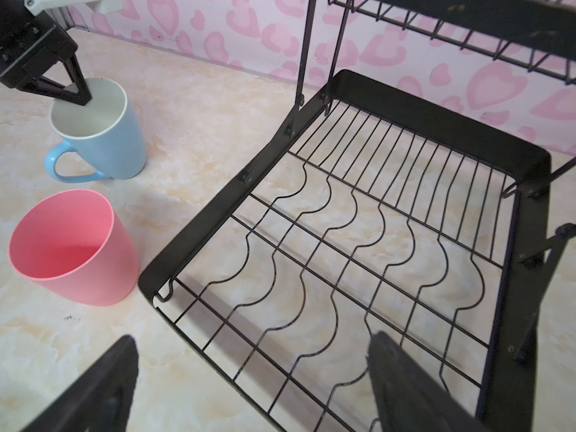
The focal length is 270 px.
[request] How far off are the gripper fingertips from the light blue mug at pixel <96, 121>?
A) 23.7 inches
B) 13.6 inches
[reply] B
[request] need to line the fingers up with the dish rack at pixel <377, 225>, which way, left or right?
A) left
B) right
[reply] B
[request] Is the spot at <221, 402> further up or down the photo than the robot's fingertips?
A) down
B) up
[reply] A
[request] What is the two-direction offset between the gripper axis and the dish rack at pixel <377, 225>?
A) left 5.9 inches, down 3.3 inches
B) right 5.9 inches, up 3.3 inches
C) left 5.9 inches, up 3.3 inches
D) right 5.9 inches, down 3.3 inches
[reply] D
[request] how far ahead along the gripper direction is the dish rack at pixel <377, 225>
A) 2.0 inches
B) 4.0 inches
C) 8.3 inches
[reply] C
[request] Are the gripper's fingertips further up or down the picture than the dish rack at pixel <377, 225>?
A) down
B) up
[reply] A
